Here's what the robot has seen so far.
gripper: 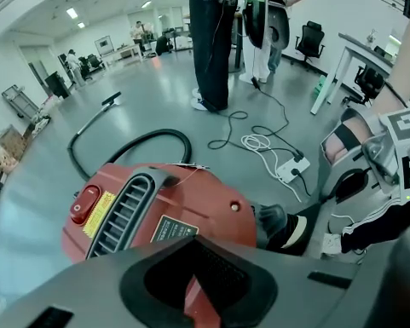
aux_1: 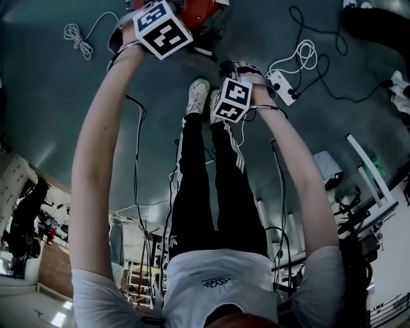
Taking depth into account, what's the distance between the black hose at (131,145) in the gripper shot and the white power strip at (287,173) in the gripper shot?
About 937 millimeters apart.
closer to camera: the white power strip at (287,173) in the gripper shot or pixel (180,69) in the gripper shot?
The nearer one is the white power strip at (287,173) in the gripper shot.
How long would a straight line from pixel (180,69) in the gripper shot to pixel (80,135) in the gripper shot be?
Just about 1690 millimeters.
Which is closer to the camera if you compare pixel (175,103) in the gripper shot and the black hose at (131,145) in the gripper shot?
The black hose at (131,145) in the gripper shot, it seems.
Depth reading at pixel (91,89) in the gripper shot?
That's 1759 millimeters.
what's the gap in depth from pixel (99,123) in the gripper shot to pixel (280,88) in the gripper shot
403 millimeters farther.
